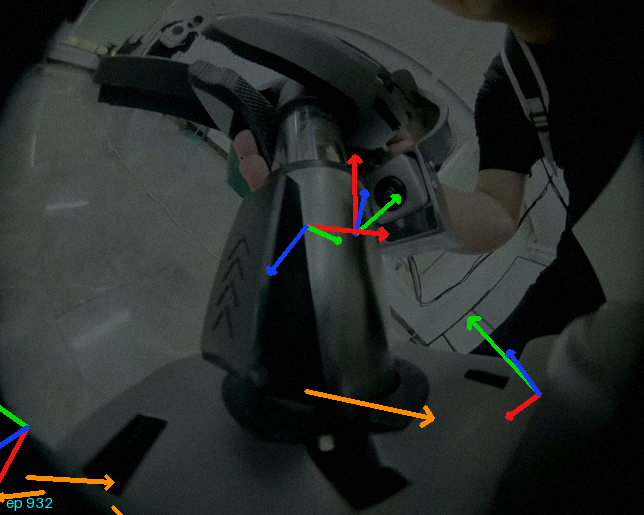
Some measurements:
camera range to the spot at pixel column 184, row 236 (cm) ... 48.4
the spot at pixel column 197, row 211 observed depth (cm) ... 63.9
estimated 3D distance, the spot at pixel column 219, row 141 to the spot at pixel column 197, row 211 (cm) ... 187.7
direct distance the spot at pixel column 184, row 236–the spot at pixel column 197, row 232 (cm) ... 7.4
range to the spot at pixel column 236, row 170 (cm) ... 108.6
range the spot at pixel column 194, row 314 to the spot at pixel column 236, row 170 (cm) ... 120.1
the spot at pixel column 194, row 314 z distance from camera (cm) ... 34.3
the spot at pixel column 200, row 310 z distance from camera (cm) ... 36.6
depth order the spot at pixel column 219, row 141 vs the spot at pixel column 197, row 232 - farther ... spot at pixel column 219, row 141
